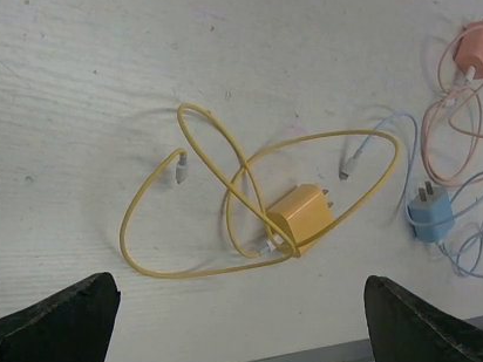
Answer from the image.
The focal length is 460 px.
**Question:** Reading this image like a line of English text, which would you reach first, the light blue plug near 429,209 or the yellow plug near 301,212?
**Answer:** the yellow plug

**Question:** To switch this shot from landscape to portrait, suppose you rotate it a quarter turn to the left, counterclockwise. Would the light blue plug near 429,209 then sit above or below the yellow plug near 301,212?
**Answer:** above

